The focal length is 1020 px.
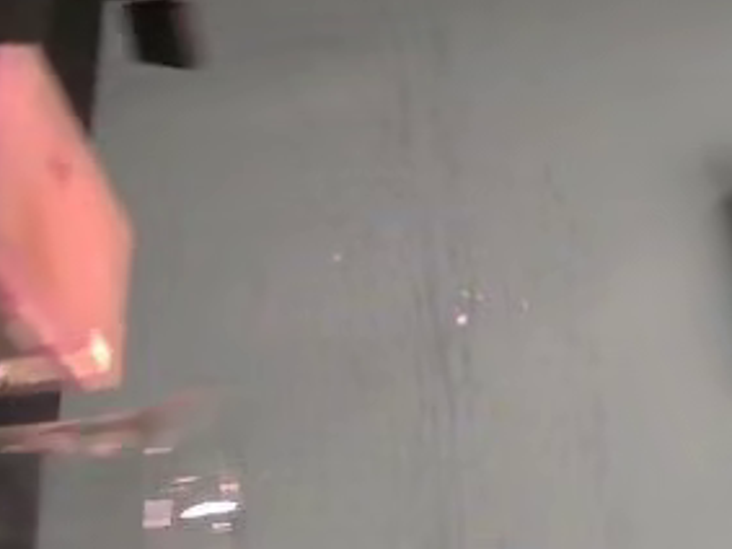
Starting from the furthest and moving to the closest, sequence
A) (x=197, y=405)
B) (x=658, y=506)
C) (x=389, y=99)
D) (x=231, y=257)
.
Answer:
(x=389, y=99)
(x=231, y=257)
(x=197, y=405)
(x=658, y=506)

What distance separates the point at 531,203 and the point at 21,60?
0.620 meters

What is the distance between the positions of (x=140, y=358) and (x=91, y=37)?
37.4 centimetres

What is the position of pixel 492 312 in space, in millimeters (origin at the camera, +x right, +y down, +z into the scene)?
(111, 32, 879)

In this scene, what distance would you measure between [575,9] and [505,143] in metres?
0.186

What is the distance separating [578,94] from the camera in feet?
3.232

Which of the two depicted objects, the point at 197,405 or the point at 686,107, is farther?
the point at 686,107

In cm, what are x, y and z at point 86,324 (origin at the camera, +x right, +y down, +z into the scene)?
(-10.7, 2.0, 40.4)

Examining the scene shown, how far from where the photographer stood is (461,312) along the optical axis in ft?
2.895

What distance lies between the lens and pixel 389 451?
82.9cm

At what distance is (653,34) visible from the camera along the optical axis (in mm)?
1011

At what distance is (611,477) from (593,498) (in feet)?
0.074

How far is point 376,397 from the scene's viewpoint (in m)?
0.854

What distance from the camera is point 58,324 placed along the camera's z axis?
15.30 inches

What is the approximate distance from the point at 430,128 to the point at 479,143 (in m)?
0.051

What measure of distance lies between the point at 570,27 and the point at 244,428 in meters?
0.519

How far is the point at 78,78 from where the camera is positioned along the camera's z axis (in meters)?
0.572

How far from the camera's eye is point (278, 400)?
0.865 metres

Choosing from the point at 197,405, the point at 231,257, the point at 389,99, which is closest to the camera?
the point at 197,405

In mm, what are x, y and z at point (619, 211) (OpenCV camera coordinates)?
(231, -58, 913)

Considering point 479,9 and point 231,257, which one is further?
point 479,9

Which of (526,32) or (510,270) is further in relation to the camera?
(526,32)

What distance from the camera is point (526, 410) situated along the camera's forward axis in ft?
2.725
